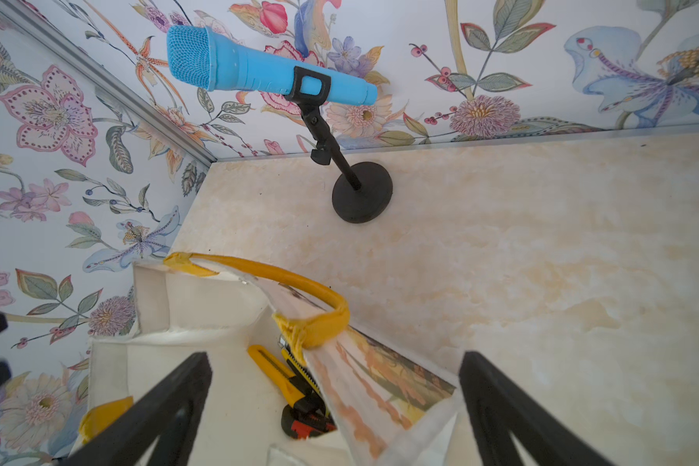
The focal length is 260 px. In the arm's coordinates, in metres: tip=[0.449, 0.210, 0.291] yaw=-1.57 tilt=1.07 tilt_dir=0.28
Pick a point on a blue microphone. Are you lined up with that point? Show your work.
Blue microphone: pixel (259, 68)
Where the gripper would land, going straight down: (436, 387)
Gap right in the picture ≈ -0.085 m
Gap up in the picture ≈ 0.246 m
Picture right, in the arm's axes = (cos(yaw), sin(yaw)) = (cos(-1.57), sin(-1.57)) = (0.001, -1.000)
Picture up, in the arm's axes = (-sin(yaw), cos(yaw)) = (1.000, 0.001)
Move = gap right × picture right + gap up × picture up = -0.085 × (0.001, -1.000) + 0.246 × (1.000, 0.001) = (0.246, 0.085) m
Goal = tip + move = (0.449, 0.210) + (0.246, 0.085) = (0.695, 0.295) m
Length of the move = √(0.246² + 0.085²) = 0.260 m
Lined up (within 0.02 m)? 0.260 ≥ 0.02, so no
